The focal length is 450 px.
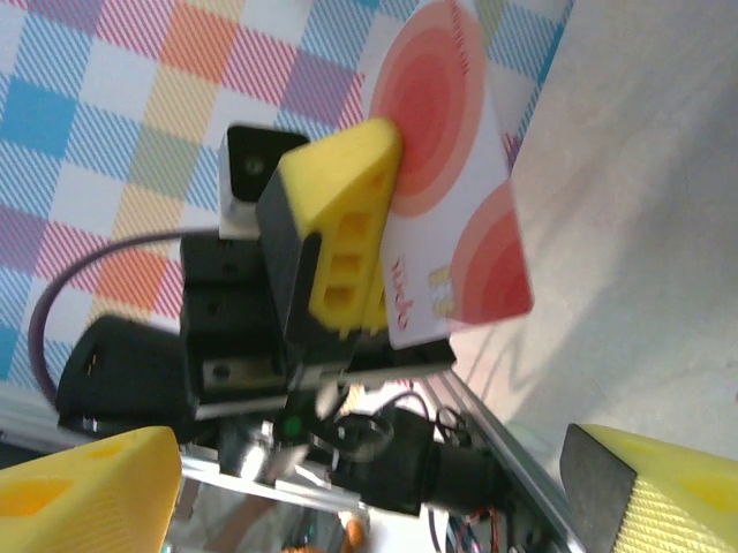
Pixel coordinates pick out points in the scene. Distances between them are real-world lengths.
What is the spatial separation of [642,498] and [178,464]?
85 mm

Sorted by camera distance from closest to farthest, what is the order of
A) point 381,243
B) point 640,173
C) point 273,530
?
1. point 381,243
2. point 640,173
3. point 273,530

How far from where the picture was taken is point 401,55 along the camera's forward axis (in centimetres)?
12.6

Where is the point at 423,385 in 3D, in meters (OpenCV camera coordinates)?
(0.093, 0.166, 0.700)

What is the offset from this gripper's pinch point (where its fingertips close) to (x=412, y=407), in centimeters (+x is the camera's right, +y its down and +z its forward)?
(7.6, 17.1, 62.8)

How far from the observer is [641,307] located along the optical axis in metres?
0.33

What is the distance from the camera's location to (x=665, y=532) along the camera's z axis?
0.205 ft

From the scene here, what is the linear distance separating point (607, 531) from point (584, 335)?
1.098ft

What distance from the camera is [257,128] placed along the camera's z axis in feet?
0.69

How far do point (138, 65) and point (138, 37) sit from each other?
0.119ft

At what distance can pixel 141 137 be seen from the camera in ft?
2.11

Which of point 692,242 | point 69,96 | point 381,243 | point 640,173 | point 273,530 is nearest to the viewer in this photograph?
point 381,243

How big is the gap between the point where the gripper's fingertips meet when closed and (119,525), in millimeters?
46

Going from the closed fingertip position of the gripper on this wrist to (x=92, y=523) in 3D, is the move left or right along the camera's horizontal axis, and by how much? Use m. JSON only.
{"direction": "left", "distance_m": 0.041}

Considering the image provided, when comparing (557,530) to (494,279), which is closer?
(494,279)

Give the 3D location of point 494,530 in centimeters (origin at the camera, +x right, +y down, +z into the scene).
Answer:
(11.5, 22.2, 39.6)

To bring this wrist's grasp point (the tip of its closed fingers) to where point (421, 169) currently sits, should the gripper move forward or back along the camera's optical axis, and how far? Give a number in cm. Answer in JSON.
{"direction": "forward", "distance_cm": 2.4}

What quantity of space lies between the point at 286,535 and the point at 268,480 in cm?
115.9

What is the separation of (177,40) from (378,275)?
25.38 inches

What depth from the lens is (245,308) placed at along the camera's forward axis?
0.17 meters

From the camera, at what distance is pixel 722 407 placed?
0.821 feet

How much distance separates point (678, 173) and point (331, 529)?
84.0 cm

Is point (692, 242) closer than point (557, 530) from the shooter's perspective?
Yes

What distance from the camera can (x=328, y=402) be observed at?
185 millimetres

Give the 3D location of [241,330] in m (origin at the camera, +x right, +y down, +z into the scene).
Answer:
(-0.043, 0.018, 0.160)

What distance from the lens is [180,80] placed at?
2.085 ft

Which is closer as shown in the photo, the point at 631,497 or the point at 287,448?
the point at 631,497
